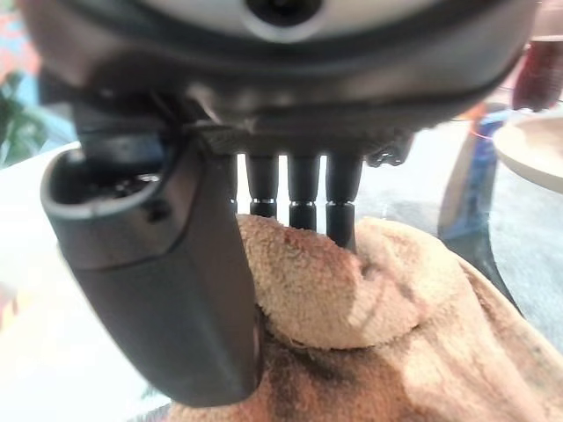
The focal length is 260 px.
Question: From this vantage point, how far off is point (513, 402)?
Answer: Around 3.5 inches

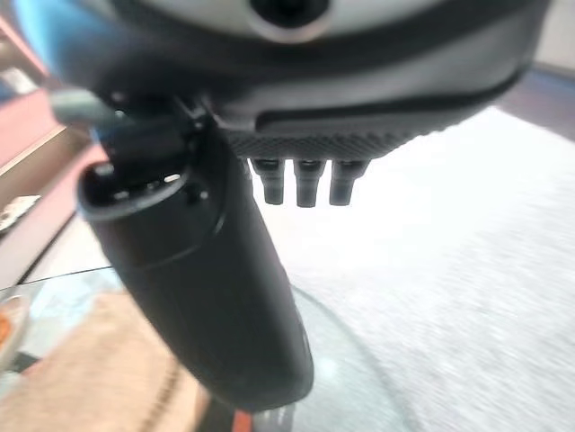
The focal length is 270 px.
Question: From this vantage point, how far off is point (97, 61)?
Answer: Around 1.7 inches

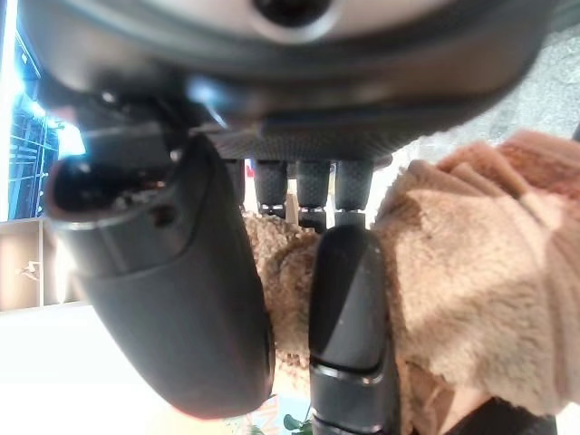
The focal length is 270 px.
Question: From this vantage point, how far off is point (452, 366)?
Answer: Around 3.5 inches

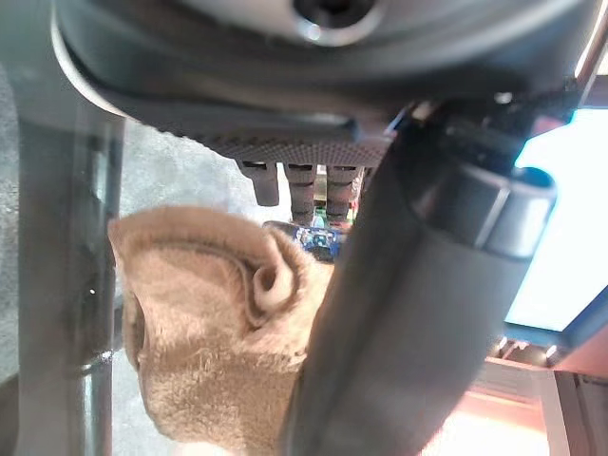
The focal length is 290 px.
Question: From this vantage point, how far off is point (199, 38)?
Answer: Around 1.9 inches

